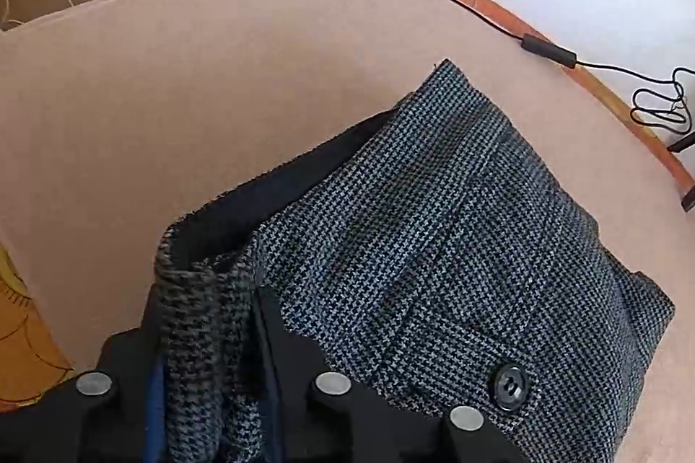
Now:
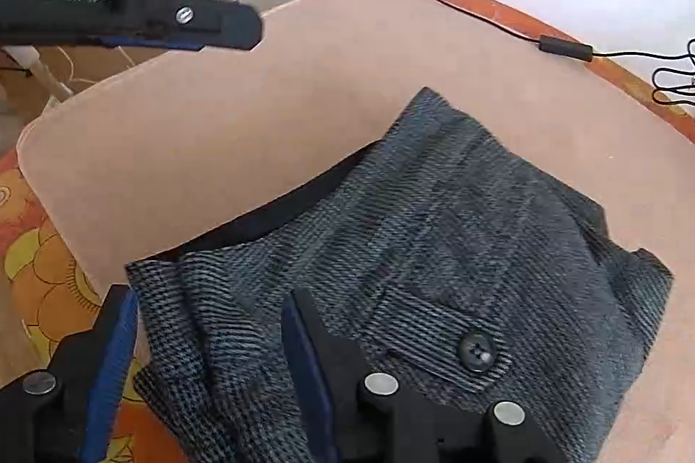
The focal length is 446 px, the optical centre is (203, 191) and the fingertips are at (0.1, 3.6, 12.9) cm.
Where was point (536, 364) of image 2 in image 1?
[565, 400]
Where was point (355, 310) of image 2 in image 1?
[376, 334]
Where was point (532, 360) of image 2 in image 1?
[562, 395]
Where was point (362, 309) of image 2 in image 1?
[385, 333]
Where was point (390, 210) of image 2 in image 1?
[419, 203]
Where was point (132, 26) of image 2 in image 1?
out of view
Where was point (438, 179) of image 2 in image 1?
[472, 172]
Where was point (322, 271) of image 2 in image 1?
[337, 280]
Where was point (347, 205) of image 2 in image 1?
[362, 189]
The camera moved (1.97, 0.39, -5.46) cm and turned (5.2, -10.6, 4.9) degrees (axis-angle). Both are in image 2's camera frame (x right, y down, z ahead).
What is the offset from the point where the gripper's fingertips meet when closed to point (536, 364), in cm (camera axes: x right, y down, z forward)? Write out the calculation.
Same point in image 1: (565, 400)
Lens distortion: too large to triangulate
Estimated depth ~ 14.6 cm
Right of the camera ~ 14.8 cm
Down from the camera ~ 7.7 cm
From the fingertips = (right, down, depth) - fingertips = (14.8, 7.7, 14.6) - (0.1, 3.6, 12.9) = (14.7, 4.1, 1.7) cm
If I closed now, would that point be between the fingertips? no
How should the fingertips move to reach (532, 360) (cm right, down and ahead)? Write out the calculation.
Same point in image 1: (562, 395)
Lens distortion: too large to triangulate
Estimated depth ~ 14.8 cm
Right of the camera ~ 14.7 cm
Down from the camera ~ 7.6 cm
From the fingertips = (right, down, depth) - fingertips = (14.7, 7.6, 14.8) - (0.1, 3.6, 12.9) = (14.6, 4.0, 1.9) cm
If I closed now, would that point be between the fingertips? no
